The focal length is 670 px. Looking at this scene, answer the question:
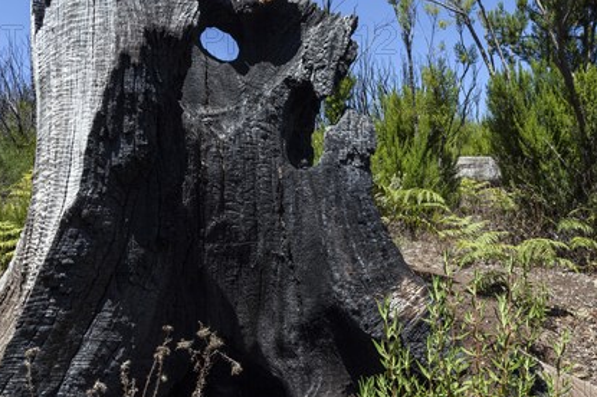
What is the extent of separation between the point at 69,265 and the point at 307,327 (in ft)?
3.30

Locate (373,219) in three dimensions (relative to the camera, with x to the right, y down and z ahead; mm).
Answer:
(328, 91, 2933)

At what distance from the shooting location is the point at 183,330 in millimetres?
3024

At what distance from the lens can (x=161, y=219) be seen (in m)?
2.87

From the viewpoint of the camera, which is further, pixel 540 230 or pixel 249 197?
pixel 540 230

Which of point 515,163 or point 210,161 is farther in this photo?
point 515,163

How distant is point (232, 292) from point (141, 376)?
20.2 inches

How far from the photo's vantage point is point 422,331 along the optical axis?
2.70 metres

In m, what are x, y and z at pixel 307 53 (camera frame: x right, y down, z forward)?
(0.04, -0.71, 3.30)

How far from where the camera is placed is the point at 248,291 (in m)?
3.03

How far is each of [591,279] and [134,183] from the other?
4250mm

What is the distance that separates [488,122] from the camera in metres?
8.57

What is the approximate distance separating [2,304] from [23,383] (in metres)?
0.98

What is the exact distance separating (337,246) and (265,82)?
0.93 meters

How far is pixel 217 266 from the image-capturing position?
3015 millimetres

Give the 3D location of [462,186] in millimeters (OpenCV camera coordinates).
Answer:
(2286, -170, 9264)

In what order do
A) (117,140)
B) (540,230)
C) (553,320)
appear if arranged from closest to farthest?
(117,140)
(553,320)
(540,230)

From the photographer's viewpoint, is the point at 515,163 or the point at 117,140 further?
the point at 515,163

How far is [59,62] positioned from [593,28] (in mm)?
11030

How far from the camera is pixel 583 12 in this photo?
39.6 feet

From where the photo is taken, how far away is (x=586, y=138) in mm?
7319

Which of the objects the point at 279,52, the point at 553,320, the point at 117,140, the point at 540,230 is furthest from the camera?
the point at 540,230

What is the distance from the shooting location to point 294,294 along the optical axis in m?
2.97
